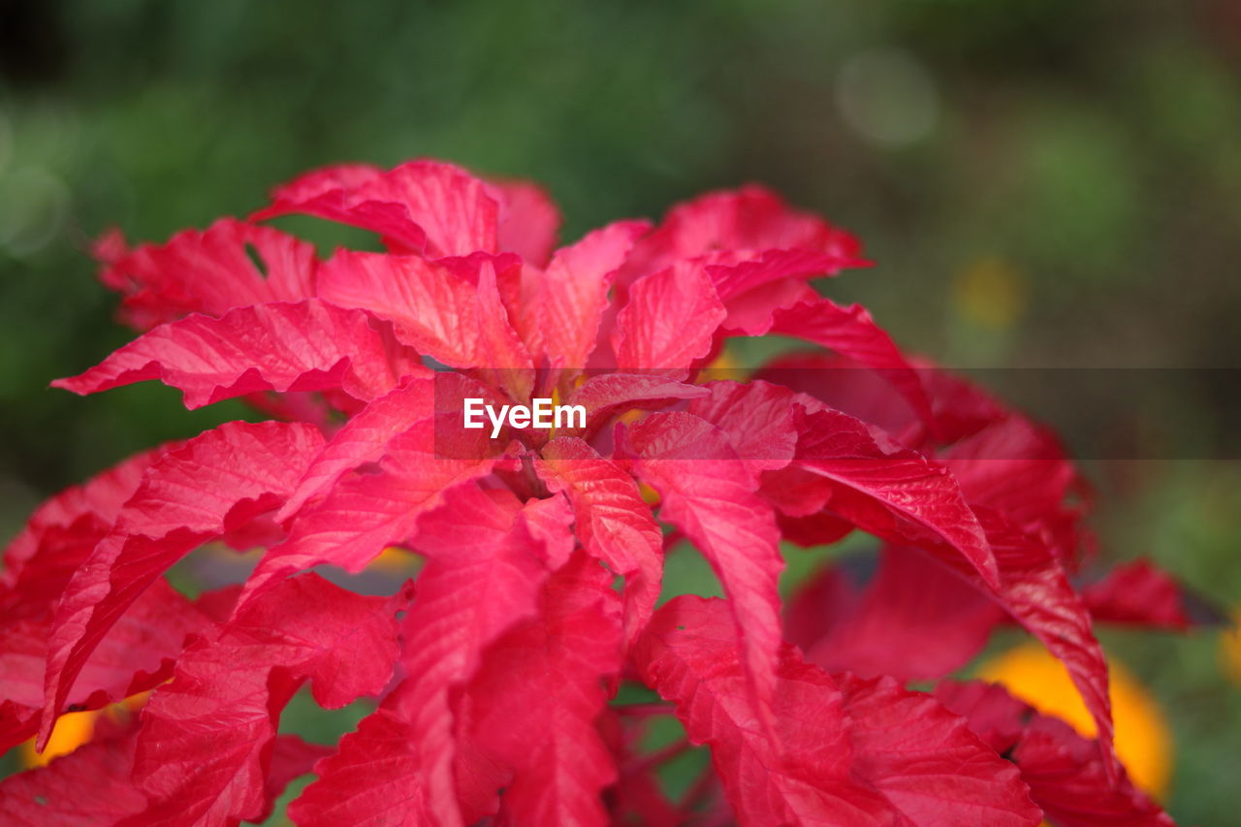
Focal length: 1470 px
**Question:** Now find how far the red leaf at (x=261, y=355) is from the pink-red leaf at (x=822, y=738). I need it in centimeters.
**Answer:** 16.4

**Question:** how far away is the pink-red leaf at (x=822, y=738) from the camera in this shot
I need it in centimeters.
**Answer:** 33.7

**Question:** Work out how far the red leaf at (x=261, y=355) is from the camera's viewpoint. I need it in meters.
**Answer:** 0.364

